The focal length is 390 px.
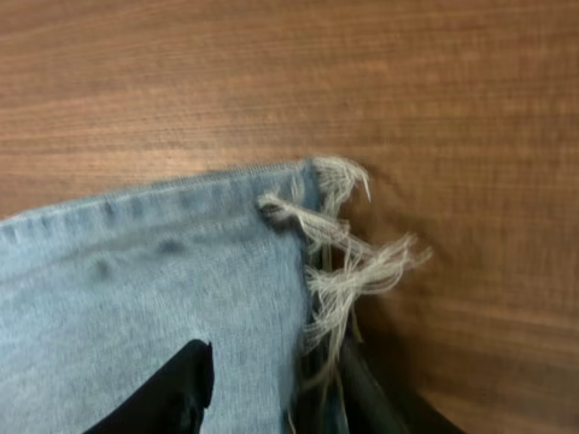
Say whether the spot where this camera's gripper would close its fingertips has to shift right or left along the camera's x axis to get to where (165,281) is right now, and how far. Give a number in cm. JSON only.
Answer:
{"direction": "left", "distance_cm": 4.3}

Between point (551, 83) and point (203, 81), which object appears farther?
point (203, 81)

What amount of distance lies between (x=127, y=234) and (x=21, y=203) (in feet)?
0.28

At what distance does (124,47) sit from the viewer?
17.3 cm

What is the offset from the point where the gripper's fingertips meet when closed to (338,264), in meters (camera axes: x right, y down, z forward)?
(0.018, -0.020, 0.027)

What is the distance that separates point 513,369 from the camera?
0.10 m

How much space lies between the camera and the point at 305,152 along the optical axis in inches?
5.22

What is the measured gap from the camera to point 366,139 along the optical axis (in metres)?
0.12

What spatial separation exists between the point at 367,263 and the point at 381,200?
0.02 meters

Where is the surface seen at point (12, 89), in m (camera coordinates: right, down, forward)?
(-0.152, -0.070, 0.208)

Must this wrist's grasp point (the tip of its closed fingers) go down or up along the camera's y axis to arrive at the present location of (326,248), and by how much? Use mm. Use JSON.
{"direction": "up", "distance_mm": 24}

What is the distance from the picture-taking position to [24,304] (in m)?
0.18

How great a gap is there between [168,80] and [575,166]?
0.474 feet

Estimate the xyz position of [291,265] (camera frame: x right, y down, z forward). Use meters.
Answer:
(0.001, 0.016, 0.127)

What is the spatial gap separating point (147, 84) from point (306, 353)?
12.7 centimetres

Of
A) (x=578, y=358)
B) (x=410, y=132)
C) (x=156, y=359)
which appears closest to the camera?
(x=578, y=358)

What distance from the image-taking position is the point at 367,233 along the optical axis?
0.401ft

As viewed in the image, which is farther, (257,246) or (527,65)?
(257,246)

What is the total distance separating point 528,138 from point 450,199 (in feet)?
0.08

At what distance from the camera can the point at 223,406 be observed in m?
0.13

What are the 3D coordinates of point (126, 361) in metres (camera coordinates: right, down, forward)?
(-0.065, 0.058, 0.154)

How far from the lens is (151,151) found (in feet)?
0.53

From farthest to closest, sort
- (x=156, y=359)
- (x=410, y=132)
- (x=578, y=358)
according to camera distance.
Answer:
(x=156, y=359) → (x=410, y=132) → (x=578, y=358)

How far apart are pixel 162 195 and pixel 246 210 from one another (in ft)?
0.13

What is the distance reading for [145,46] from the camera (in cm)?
16.8

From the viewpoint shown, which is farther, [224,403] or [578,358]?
[224,403]

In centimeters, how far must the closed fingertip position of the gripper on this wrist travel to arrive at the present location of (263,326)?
3.6
